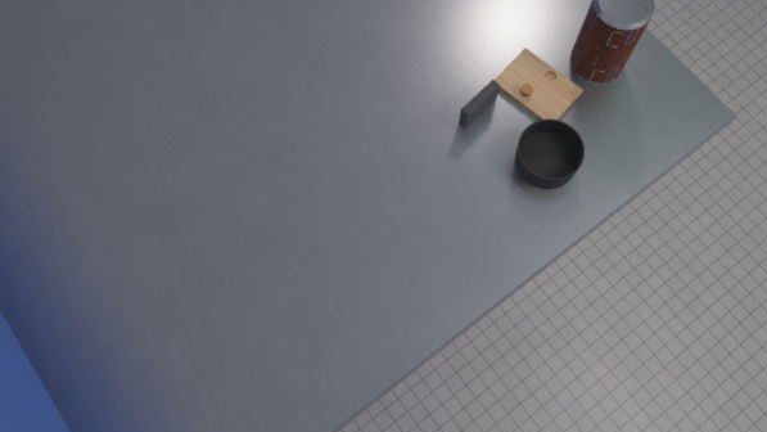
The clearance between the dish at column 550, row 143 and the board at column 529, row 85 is 0.7 centimeters.
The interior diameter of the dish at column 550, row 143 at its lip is 7.2 centimeters.
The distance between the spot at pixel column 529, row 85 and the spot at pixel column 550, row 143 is 7.5 centimeters.
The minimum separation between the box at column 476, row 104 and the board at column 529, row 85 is 1.3 centimeters.
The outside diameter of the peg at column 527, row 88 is 1.4 centimeters.
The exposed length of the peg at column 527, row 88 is 0.8 centimeters.
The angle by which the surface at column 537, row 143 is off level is 0°.
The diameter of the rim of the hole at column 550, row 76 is 1.4 centimeters.
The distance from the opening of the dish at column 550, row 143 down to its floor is 2.8 centimeters.
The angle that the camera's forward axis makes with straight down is 19°.
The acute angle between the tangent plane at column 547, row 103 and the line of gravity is 90°.
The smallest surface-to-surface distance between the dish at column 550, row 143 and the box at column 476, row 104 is 5.7 centimeters.
